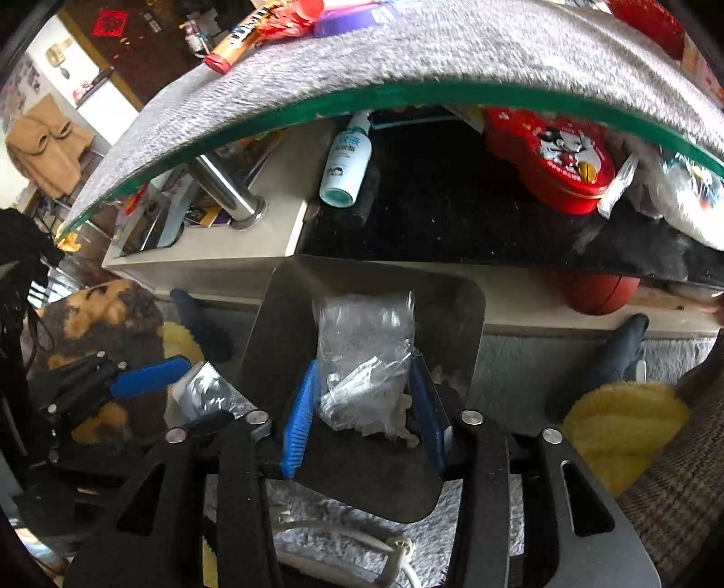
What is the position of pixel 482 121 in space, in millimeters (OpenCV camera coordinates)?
(139, -202, 252)

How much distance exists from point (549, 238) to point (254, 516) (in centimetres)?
28.2

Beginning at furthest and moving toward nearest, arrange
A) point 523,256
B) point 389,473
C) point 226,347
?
point 226,347 → point 523,256 → point 389,473

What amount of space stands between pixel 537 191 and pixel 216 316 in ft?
2.022

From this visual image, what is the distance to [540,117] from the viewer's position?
0.693ft

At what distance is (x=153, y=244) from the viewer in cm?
35.4

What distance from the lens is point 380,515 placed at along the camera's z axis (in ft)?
0.507

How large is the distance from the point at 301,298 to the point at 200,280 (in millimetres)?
283

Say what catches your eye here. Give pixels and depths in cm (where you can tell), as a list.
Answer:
- red tin (557, 157): 18.9 cm
- basketball (602, 294)
- clear plastic bag (364, 358)
- white cable (352, 533)

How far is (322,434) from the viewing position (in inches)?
7.70

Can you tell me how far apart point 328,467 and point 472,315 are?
158 mm

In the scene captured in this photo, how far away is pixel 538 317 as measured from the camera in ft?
1.077

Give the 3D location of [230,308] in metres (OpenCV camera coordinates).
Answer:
(-0.275, 0.023, 0.540)

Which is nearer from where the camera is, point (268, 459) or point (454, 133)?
point (268, 459)

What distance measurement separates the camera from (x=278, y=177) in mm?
329

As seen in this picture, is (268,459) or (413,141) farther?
(413,141)

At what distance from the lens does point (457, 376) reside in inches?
7.14

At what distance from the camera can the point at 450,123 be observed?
0.975 feet
